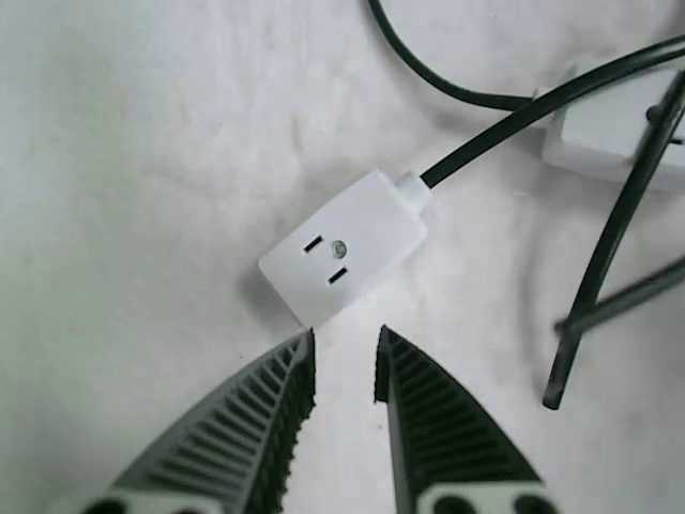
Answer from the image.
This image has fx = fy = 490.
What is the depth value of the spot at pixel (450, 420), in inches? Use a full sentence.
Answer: The estimated depth of the spot at pixel (450, 420) from the camera is 3.6 in.
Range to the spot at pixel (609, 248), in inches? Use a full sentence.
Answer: The spot at pixel (609, 248) is at a depth of 4.7 in.
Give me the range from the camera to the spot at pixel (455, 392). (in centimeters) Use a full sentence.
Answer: The spot at pixel (455, 392) lies at roughly 9.9 cm from the camera.
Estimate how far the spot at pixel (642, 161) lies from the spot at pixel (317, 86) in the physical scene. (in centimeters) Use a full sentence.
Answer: The vector from the spot at pixel (317, 86) to the spot at pixel (642, 161) has a length of 8.8 cm.
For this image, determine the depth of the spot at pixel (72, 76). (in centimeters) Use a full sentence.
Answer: In this image, the depth of the spot at pixel (72, 76) is roughly 15.1 cm.
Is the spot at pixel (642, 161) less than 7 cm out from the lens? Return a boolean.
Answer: False
